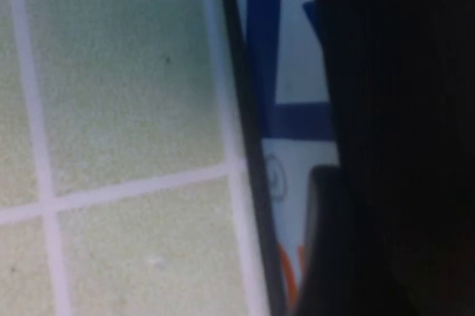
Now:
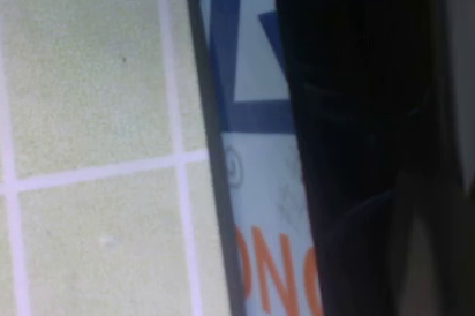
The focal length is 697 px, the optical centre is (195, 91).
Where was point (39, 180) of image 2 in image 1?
[79, 198]
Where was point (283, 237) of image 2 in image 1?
hidden
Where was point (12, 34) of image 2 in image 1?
[42, 37]
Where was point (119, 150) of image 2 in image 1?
[165, 161]
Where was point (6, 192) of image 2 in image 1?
[43, 211]
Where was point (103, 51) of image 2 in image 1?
[143, 51]
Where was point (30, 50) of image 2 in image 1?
[63, 54]
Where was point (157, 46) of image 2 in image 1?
[203, 43]
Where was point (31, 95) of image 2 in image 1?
[67, 103]
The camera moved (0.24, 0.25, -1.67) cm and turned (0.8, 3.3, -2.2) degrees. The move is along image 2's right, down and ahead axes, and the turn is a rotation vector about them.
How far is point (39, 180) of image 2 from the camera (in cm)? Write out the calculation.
In image 1: (79, 198)
Lens distortion: small
Without the rotation = (79, 198) rotated by (-0.8, -3.3, 2.2) degrees = (33, 204)
Disparity in y = 204 - 180 = 24 px
Pixels from centre = 204 - 91 = 113 px
Depth = (focal length * move down - pixels from centre * move ahead) / disparity = (697 * 0.25 - 113 * (-1.67)) / 24 = (174.25 - (-188.71)) / 24 = 362.96 / 24 = 15.1 cm
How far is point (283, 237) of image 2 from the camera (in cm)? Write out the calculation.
In image 1: hidden, so can't triangulate
Depth ≈ 14.4 cm
